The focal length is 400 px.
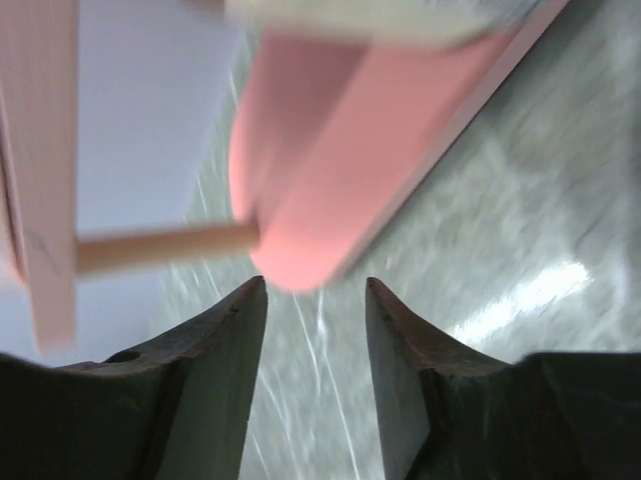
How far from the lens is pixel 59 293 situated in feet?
0.502

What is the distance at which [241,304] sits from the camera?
11.2 centimetres

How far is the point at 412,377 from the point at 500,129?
16.6cm

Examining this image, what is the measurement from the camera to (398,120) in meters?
0.208

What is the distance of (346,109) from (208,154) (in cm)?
28.8

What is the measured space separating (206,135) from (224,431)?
1.430ft

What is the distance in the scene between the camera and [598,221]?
16.6 cm

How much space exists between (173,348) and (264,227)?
25.5 centimetres

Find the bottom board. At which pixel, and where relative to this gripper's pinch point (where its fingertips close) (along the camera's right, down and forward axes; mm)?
(331, 140), offset (7, -81, 103)

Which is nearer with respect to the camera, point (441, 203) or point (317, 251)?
point (441, 203)

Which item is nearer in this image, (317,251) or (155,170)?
(317,251)

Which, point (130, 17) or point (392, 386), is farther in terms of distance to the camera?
point (130, 17)

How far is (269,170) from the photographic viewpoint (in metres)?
0.315

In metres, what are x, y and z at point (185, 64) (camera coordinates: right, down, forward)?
(-0.142, -0.173, 0.390)

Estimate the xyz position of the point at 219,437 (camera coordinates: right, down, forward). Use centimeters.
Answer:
(-2.5, 4.7, 9.1)

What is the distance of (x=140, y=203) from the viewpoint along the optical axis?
0.527m

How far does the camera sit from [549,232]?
18.2cm

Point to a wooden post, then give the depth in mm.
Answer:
(165, 245), 295 mm

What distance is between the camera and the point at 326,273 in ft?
0.902
